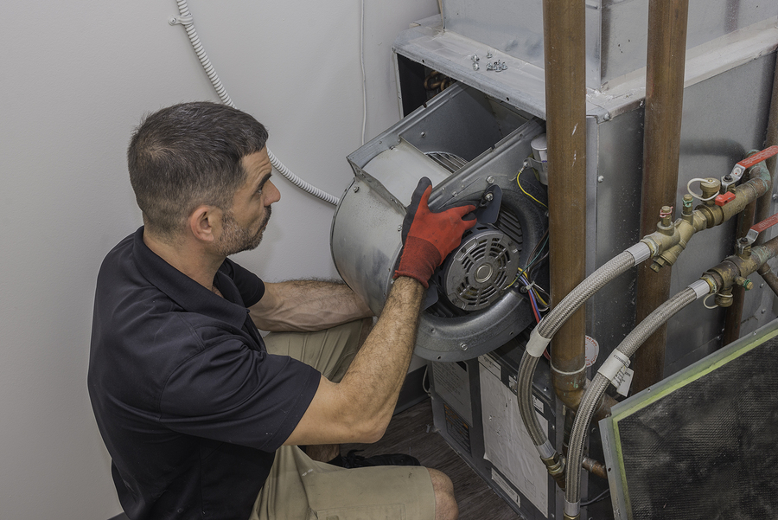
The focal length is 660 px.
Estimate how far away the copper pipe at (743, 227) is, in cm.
125.0
